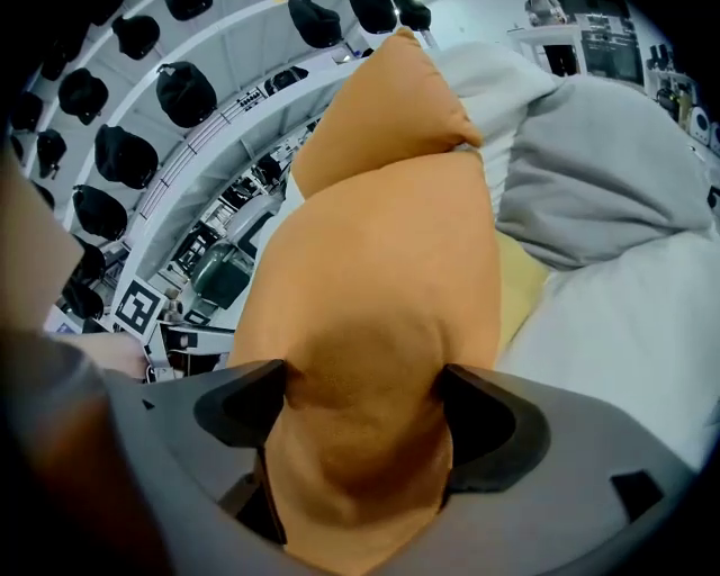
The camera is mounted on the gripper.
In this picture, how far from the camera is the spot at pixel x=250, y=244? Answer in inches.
27.5 inches.
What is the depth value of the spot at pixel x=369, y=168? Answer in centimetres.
20.4 centimetres.
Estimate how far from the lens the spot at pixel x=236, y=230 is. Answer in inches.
25.2 inches.
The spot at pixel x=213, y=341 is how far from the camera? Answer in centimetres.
17.1 centimetres.
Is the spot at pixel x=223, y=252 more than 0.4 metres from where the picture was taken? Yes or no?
Yes.
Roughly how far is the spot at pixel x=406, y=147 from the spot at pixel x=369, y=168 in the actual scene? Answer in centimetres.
5.7 centimetres.
